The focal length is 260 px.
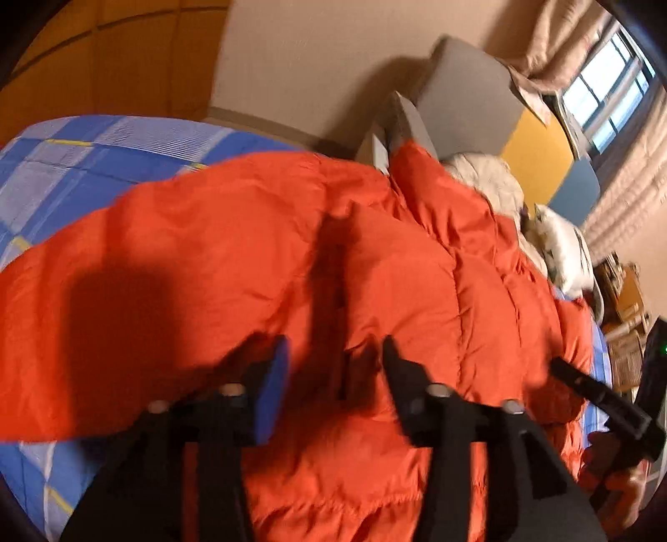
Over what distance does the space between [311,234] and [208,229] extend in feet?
0.23

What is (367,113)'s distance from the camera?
104.4 centimetres

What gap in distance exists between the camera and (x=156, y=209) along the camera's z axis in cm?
13.9

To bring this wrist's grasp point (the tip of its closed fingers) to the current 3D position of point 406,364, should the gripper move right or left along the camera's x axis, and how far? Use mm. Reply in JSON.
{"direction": "right", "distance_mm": 29}

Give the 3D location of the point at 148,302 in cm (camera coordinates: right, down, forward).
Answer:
(-9.8, 1.2, 11.1)

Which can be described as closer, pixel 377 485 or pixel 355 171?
pixel 377 485

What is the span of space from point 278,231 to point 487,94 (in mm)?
967

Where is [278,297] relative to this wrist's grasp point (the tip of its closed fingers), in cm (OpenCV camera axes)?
(-3.0, -2.5, 1.3)

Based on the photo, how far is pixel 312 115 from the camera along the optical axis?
1100mm

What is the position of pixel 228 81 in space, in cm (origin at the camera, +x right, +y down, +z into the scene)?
(-54.4, -103.8, 95.9)

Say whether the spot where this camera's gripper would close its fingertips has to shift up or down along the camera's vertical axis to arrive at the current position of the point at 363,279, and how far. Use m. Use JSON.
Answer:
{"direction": "up", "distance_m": 0.035}

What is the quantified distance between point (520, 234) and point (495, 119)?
0.44m

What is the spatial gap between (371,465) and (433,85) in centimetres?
97.1

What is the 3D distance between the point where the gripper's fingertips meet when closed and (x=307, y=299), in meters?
0.03

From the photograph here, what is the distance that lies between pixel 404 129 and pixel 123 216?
64.4 cm

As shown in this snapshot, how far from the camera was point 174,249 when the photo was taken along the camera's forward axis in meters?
0.13

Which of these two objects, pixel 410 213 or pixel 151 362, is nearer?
pixel 151 362

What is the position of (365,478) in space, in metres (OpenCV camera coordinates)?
(0.016, 0.096, 0.096)

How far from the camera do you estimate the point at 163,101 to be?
0.68 meters

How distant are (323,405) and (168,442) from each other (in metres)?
0.08

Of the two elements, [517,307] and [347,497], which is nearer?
[347,497]

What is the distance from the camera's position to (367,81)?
913 millimetres

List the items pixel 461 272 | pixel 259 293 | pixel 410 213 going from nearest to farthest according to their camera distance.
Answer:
pixel 259 293, pixel 461 272, pixel 410 213

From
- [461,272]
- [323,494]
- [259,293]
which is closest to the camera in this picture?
[323,494]

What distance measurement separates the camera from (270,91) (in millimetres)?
1012

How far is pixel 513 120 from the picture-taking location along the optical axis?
64.3cm

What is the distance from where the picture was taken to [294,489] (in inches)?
3.50
